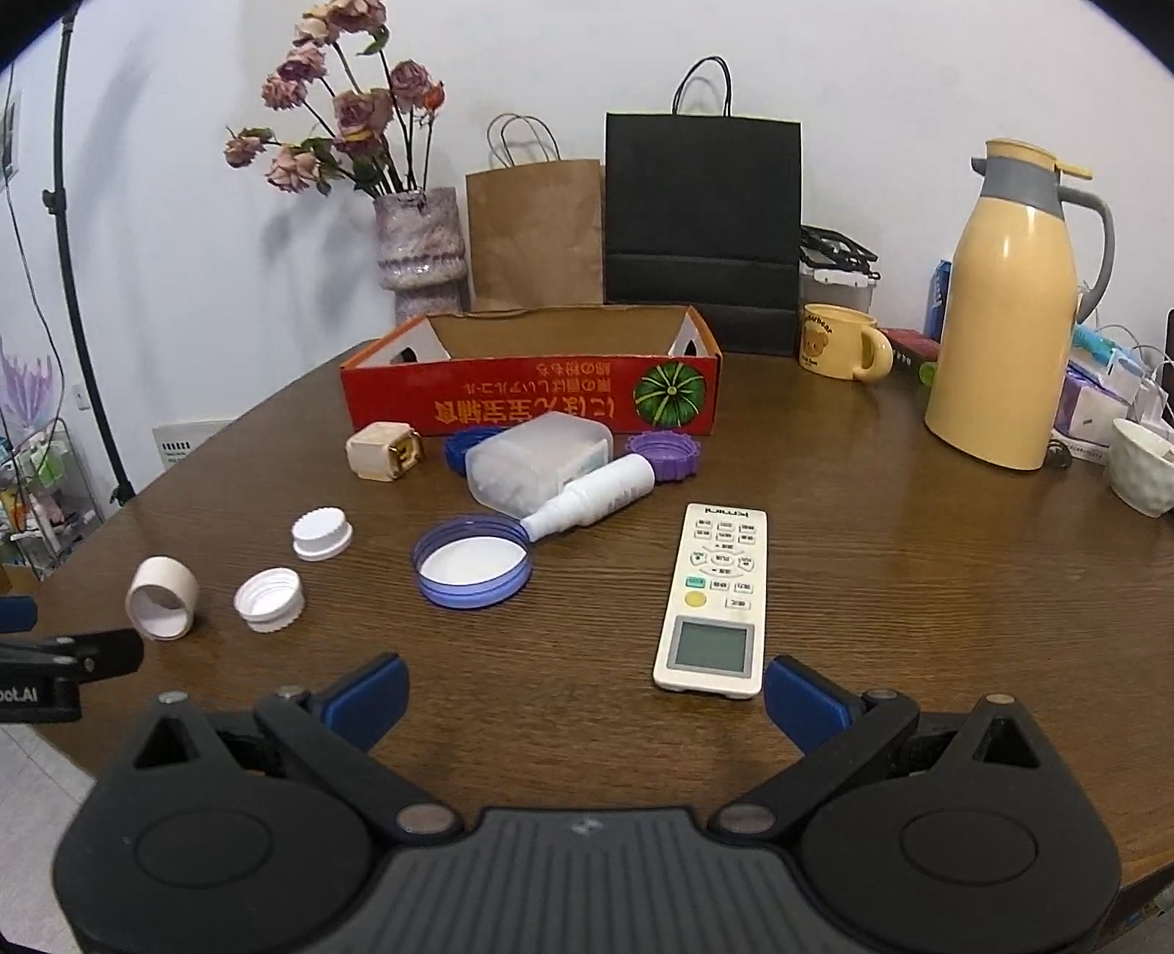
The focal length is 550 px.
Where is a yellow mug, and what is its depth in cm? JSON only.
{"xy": [841, 342], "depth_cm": 57.9}
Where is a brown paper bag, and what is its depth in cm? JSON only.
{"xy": [536, 235], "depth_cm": 69.2}
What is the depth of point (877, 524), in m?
0.34
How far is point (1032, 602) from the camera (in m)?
0.26
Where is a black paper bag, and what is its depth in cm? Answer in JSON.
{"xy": [701, 228], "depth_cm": 61.3}
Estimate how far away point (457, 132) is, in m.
0.66
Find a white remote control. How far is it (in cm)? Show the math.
Pixel: (716, 599)
Endpoints: (669, 594), (765, 607)
Size in the image = sqrt((765 - 669)^2 + (607 - 594)^2) = 97 px
Actual size: about 4.7 cm
Distance = focal length * actual size / size in the image = 550 * 4.7 / 97 = 26.6 cm
